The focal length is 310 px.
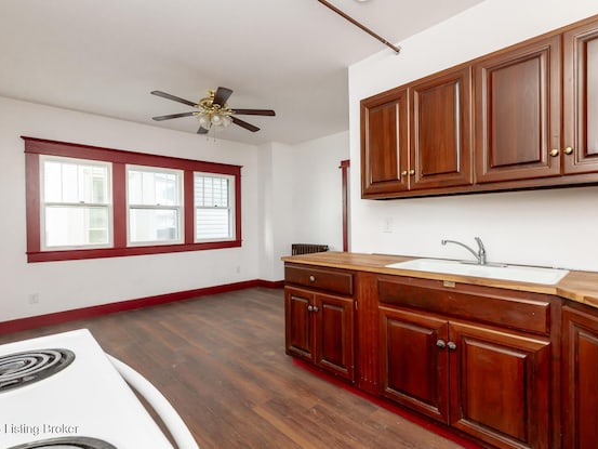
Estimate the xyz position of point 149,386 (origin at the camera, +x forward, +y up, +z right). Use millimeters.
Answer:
(657, -337, -308)

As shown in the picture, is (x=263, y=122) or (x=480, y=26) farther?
(x=263, y=122)

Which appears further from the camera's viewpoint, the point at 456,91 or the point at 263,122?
the point at 263,122

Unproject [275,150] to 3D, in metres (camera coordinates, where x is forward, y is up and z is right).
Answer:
(5.62, 1.32, -0.42)

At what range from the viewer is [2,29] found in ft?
7.85

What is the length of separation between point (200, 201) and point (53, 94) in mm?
2287

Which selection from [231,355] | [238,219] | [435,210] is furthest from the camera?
[238,219]

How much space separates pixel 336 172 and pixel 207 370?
355 centimetres

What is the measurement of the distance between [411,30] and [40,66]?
129 inches

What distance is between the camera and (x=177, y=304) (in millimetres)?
4709

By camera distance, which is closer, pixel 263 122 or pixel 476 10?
pixel 476 10

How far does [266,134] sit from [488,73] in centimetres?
383

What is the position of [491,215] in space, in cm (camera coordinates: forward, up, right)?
(207, 6, 131)

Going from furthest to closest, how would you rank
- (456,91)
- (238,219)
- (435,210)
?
(238,219), (435,210), (456,91)

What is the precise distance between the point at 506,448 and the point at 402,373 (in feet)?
1.86

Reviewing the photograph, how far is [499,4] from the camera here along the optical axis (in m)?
1.96

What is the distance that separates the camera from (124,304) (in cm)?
445

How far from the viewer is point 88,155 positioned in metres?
4.13

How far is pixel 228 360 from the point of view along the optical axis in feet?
9.15

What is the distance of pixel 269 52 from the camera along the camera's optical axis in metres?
2.69

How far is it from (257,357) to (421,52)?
2.88 m

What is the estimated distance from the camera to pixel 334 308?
88.0 inches

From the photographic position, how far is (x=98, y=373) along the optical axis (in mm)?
740
